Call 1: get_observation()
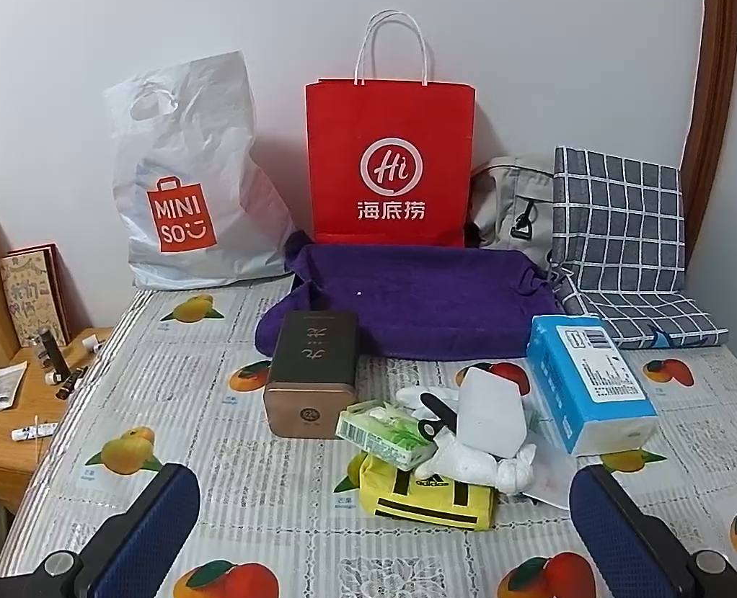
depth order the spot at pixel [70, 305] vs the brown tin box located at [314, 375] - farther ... The spot at pixel [70, 305]
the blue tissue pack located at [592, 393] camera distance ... 14 in
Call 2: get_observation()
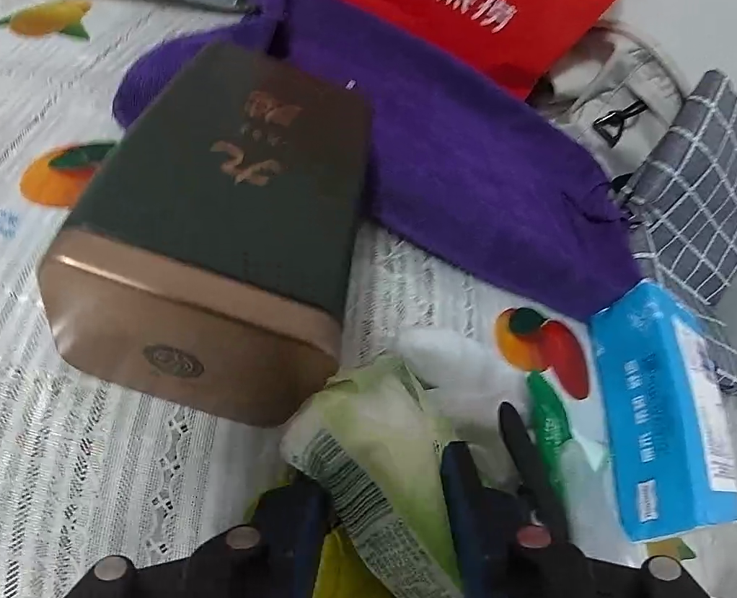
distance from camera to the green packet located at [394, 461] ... 4 in
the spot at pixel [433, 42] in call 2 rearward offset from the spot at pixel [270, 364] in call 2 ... 9 in
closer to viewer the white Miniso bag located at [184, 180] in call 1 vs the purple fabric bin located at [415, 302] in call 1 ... The white Miniso bag
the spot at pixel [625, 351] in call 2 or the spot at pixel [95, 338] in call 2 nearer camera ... The spot at pixel [95, 338] in call 2
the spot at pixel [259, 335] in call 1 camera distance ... 19 in
